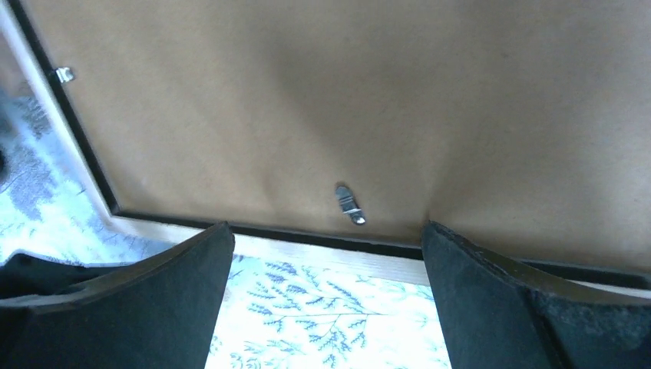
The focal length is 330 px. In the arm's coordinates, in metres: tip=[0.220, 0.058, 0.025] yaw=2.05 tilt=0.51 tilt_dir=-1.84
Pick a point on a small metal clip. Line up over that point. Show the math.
Small metal clip: pixel (348, 207)
Where the gripper would land: (341, 208)
Error right in the picture ≈ 0.003 m
Error up in the picture ≈ 0.002 m
Picture right, in the arm's axes = (cos(yaw), sin(yaw)) = (cos(2.05), sin(2.05)) = (-0.461, 0.887)
Picture up, in the arm's axes = (-sin(yaw), cos(yaw)) = (-0.887, -0.461)
Move = error right × picture right + error up × picture up = 0.003 × (-0.461, 0.887) + 0.002 × (-0.887, -0.461) = (-0.003, 0.002) m
Goal = tip + move = (0.220, 0.058) + (-0.003, 0.002) = (0.217, 0.060) m
Length of the move = √((-0.003)² + 0.002²) = 0.004 m
Already lined up (within 0.02 m)? 0.004 < 0.02, so yes
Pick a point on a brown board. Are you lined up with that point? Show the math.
Brown board: pixel (464, 105)
Where the gripper would land: (341, 208)
Error right in the picture ≈ 0.047 m
Error up in the picture ≈ 0.056 m
Picture right, in the arm's axes = (cos(yaw), sin(yaw)) = (cos(2.05), sin(2.05)) = (-0.461, 0.887)
Picture up, in the arm's axes = (-sin(yaw), cos(yaw)) = (-0.887, -0.461)
Move = error right × picture right + error up × picture up = 0.047 × (-0.461, 0.887) + 0.056 × (-0.887, -0.461) = (-0.071, 0.016) m
Goal = tip + move = (0.220, 0.058) + (-0.071, 0.016) = (0.149, 0.074) m
Length of the move = √((-0.071)² + 0.016²) = 0.073 m
Lined up (within 0.02 m)? 0.073 ≥ 0.02, so no
